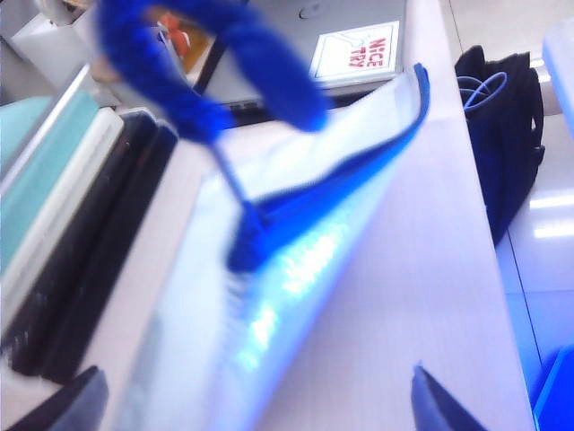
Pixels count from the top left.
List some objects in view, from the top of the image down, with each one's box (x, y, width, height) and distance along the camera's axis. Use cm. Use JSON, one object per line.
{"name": "gray laptop", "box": [205, 0, 201, 112], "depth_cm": 45.0}
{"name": "orange figurine", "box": [159, 12, 31, 46], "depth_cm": 49.8}
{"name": "black bag", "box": [455, 46, 89, 198], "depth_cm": 85.6}
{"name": "teal book", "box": [0, 92, 99, 183], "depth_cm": 34.4}

